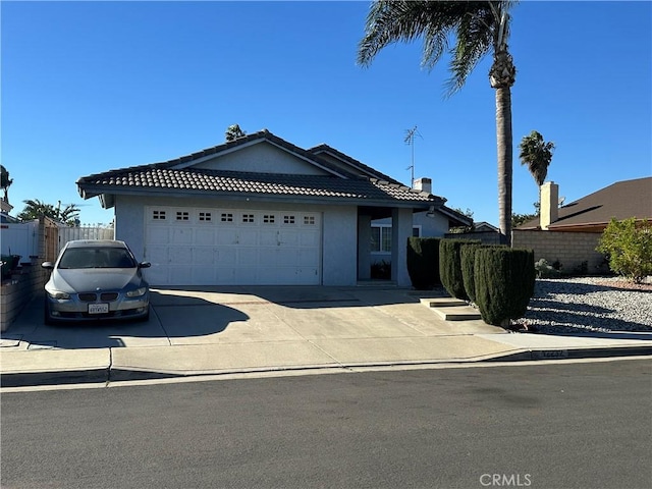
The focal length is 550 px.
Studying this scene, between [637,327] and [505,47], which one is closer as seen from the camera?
[637,327]

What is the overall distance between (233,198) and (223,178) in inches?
50.6

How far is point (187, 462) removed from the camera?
4371 millimetres

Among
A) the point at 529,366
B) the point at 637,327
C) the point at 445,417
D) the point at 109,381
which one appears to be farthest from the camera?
the point at 637,327

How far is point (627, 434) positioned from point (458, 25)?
13.4 metres

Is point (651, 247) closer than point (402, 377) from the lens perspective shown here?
No

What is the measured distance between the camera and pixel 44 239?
15.4 m

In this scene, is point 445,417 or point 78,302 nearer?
point 445,417

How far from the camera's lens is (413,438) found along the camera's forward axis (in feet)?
16.3

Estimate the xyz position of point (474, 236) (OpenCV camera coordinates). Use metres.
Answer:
(5.94, -0.31, 22.06)

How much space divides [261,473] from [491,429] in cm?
234

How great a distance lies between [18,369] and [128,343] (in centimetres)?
193

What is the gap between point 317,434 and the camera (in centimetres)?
507

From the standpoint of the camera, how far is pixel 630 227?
635 inches

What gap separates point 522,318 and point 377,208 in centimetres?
730

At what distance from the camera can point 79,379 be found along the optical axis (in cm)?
718

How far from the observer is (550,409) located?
605cm

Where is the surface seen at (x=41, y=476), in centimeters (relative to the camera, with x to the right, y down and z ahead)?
(-211, 172, 408)

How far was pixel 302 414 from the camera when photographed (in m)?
5.71

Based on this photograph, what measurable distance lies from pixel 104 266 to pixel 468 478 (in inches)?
352

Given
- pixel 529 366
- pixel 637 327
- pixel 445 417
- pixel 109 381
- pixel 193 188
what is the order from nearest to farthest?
pixel 445 417 < pixel 109 381 < pixel 529 366 < pixel 637 327 < pixel 193 188

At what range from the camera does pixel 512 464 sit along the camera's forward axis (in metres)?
4.38

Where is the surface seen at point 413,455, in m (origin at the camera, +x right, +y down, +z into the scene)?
(0.72, 1.74, 4.54)
